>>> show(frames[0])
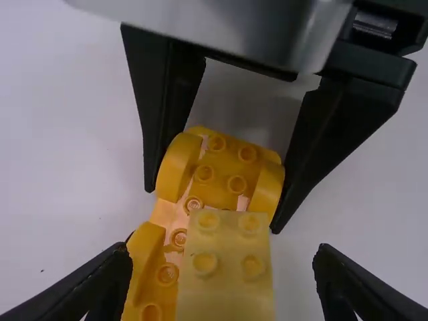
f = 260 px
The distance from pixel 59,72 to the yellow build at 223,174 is 14 cm.
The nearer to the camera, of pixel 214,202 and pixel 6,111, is pixel 214,202.
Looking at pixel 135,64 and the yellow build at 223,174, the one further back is the yellow build at 223,174.
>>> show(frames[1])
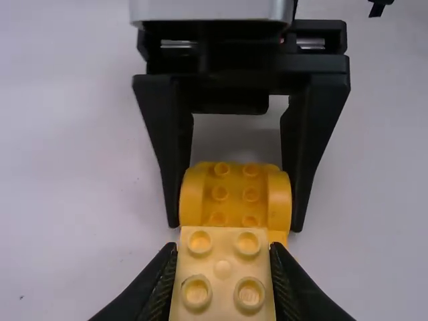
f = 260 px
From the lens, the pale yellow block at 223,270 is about 9 cm away.
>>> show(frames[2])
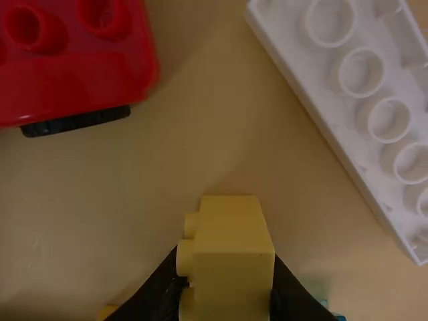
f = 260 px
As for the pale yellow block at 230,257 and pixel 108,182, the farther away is pixel 108,182.
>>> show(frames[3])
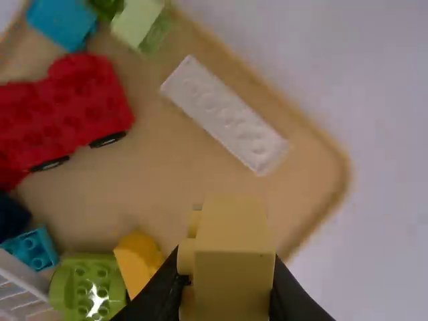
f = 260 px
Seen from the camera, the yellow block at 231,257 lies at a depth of 6 cm.
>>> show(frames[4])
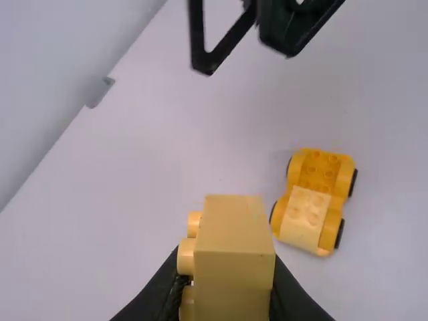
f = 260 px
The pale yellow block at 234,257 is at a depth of 6 cm.
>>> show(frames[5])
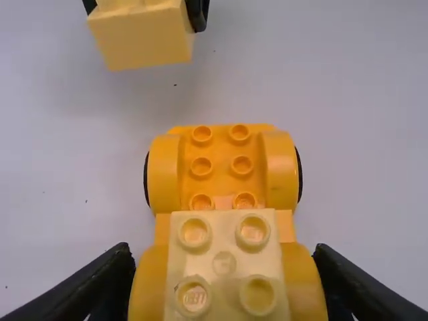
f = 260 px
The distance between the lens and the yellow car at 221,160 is 10 cm.
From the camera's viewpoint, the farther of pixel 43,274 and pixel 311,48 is pixel 311,48.
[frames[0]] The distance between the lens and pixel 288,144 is 15 cm.
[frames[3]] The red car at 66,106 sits 18 cm from the camera.
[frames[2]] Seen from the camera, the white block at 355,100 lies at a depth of 7 cm.
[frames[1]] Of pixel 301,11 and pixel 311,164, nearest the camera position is pixel 311,164.
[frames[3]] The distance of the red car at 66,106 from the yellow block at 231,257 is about 17 cm.
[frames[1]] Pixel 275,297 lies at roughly 8 cm from the camera.
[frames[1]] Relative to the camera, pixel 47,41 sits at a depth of 29 cm.
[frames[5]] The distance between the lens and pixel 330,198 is 12 cm.
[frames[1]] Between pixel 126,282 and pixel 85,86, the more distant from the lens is pixel 85,86.
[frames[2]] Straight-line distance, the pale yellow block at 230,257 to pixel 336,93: 5 cm.
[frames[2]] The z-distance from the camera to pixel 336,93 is 7 cm.
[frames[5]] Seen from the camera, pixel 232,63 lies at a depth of 17 cm.
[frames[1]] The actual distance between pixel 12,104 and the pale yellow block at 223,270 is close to 24 cm.
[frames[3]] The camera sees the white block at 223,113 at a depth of 19 cm.
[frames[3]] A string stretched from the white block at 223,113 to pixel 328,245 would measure 14 cm.
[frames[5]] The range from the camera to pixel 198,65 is 17 cm.
